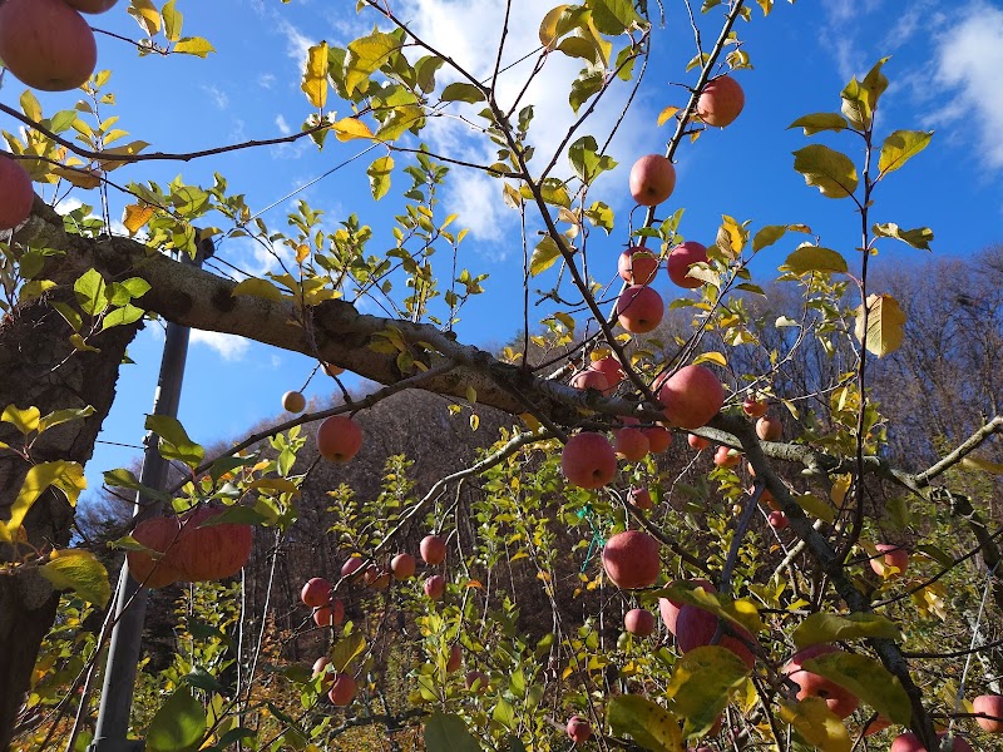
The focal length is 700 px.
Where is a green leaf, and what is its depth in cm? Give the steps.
Pixel: (843, 628)
Endpoints: (791, 634), (895, 626)
Size in the image = √((895 - 791)² + (634 - 626)²) = 104 px
Actual size ≈ 6.9 cm
Distance = focal length · actual size / size in the image = 700 · 6.9 / 104 = 46.4 cm
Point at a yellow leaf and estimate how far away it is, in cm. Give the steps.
Pixel: (316, 75)
Endpoints: (315, 107), (317, 44)
Size in the image = √((317 - 315)² + (107 - 44)²) = 63 px
Actual size ≈ 7.4 cm
Distance = focal length · actual size / size in the image = 700 · 7.4 / 63 = 82.2 cm
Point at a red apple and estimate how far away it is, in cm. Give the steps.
Pixel: (820, 682)
Endpoints: (794, 654), (849, 713)
Size in the image = √((849 - 794)² + (713 - 654)²) = 81 px
Actual size ≈ 8.4 cm
Distance = focal length · actual size / size in the image = 700 · 8.4 / 81 = 72.6 cm
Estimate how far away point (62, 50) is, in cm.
63.0
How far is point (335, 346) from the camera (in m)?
1.176
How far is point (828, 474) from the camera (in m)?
1.124
